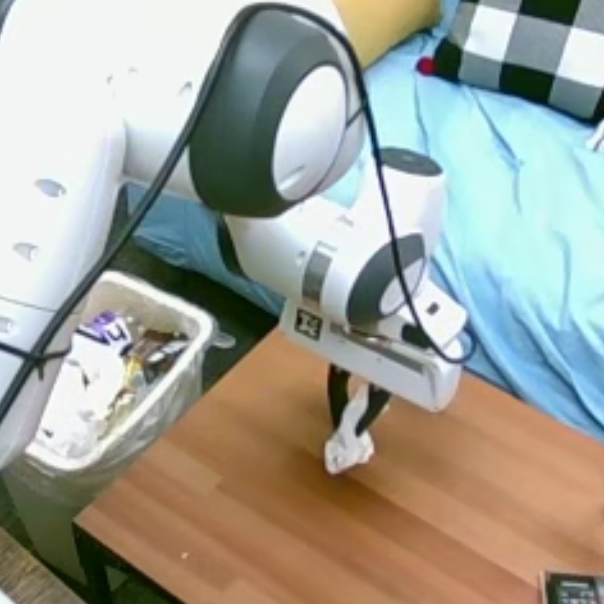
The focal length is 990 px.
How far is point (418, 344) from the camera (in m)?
0.963
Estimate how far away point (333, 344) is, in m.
1.052
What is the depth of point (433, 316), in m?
0.967
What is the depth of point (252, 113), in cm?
46.0
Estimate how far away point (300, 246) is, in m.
0.867
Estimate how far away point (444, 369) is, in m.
0.971
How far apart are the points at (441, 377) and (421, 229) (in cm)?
16.3
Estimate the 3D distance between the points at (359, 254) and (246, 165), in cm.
39.0
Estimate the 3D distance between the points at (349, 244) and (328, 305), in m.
0.058
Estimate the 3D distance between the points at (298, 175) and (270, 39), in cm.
6.5
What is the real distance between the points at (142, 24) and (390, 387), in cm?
63.0
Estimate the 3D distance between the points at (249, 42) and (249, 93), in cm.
2.7
